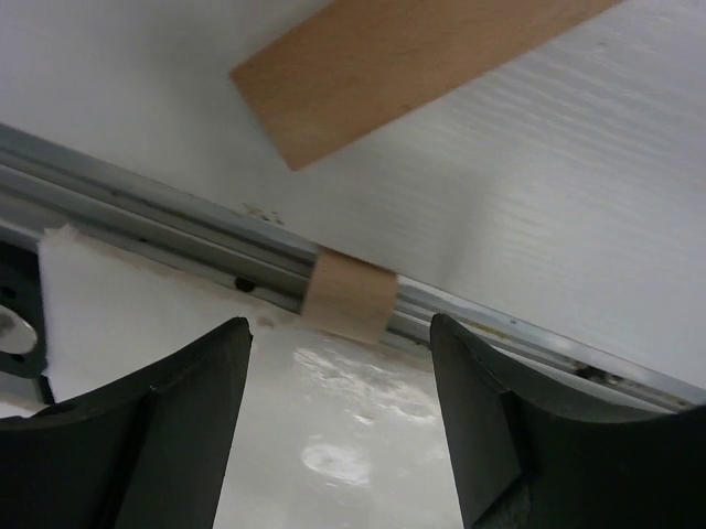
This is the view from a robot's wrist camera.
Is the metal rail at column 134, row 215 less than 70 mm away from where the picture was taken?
no

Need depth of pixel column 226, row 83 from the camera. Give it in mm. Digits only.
122

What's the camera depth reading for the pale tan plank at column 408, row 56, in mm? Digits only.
101

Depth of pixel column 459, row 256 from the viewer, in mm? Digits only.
145

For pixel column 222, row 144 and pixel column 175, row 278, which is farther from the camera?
pixel column 175, row 278

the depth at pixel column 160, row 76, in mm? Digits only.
123

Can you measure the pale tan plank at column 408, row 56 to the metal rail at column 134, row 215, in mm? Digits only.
123

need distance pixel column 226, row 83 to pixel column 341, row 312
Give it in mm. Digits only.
81

